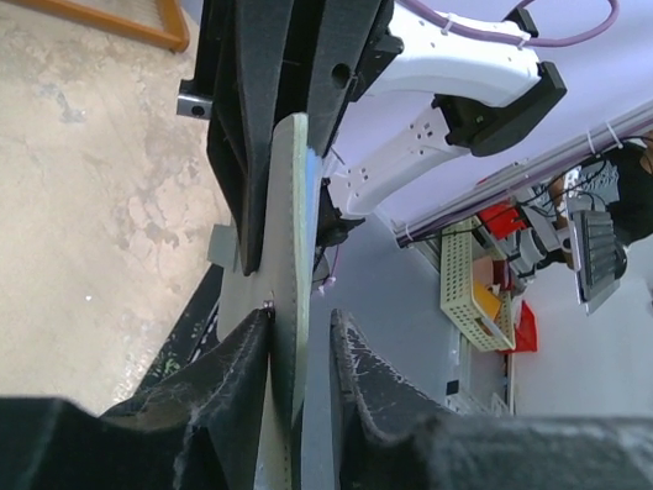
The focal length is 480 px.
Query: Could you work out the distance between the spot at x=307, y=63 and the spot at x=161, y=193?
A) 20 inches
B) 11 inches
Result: A)
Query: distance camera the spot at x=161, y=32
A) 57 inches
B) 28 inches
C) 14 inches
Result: B)
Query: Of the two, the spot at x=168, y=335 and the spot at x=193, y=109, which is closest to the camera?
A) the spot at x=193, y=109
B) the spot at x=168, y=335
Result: A)
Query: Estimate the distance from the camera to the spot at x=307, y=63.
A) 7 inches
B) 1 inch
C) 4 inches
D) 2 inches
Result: A)
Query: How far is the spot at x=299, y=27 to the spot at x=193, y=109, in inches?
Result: 3 inches
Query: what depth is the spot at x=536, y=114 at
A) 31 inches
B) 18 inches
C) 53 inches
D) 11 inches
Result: B)
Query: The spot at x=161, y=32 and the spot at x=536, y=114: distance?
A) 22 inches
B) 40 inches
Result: A)
